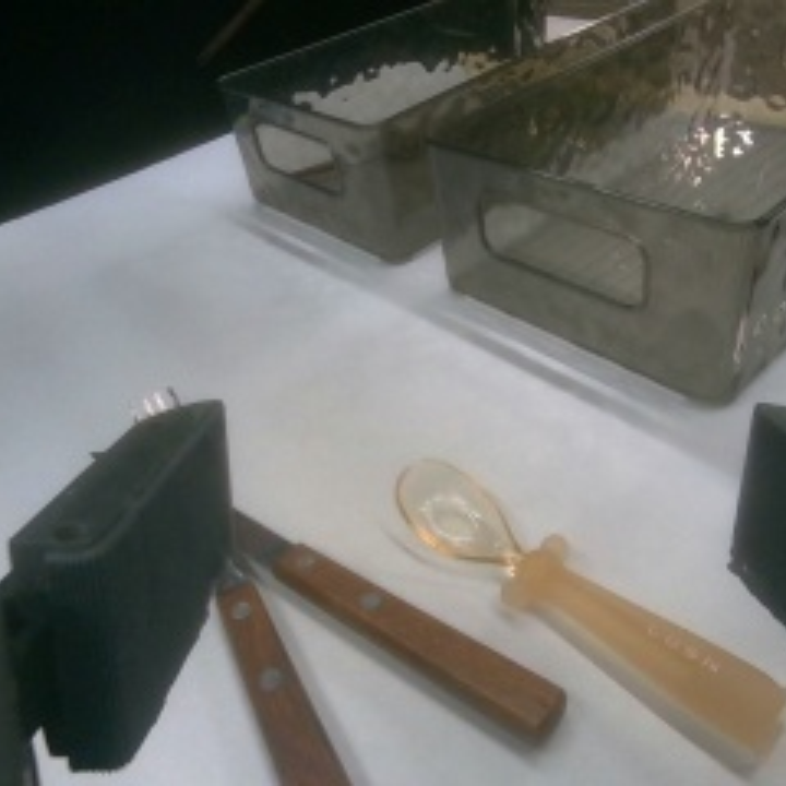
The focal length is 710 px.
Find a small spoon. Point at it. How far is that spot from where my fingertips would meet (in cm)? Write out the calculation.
Where the fingertips would meet: at (474, 434), depth ~ 11.2 cm
Small spoon: at (702, 686), depth ~ 17.7 cm
Forward = object depth - fingertip depth = 17.7 - 11.2 = 6.5 cm
Right of the fingertips ~ 6.2 cm
Down from the fingertips ~ 6.7 cm
Total distance = sqrt(forward**2 + right**2 + down**2) = sqrt(6.5**2 + 6.2**2 + 6.7**2) = 11.2 cm
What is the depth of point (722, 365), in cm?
25.3
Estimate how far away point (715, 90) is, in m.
0.448
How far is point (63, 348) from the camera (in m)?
0.365
